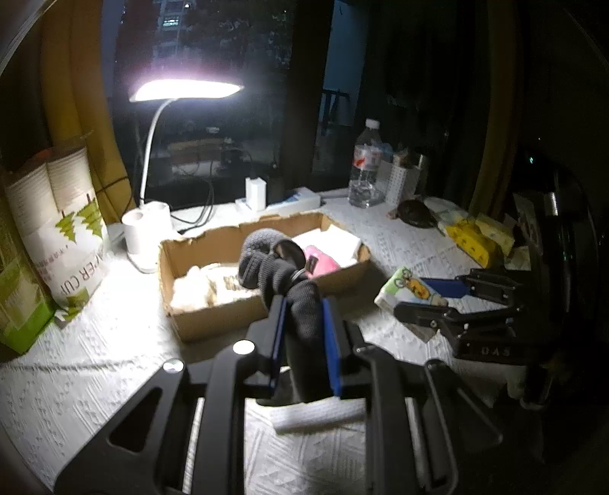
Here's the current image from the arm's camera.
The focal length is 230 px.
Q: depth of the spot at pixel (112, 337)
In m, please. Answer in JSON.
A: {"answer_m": 0.203}
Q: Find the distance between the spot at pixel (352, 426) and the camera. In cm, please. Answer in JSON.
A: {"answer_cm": 17.5}
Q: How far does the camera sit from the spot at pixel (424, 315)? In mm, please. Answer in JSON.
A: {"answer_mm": 158}
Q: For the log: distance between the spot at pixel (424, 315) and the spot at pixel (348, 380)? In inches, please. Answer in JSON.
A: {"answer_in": 4.8}
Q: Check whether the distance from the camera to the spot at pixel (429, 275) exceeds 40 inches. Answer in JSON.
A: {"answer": false}
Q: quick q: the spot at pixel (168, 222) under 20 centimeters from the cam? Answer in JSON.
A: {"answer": false}
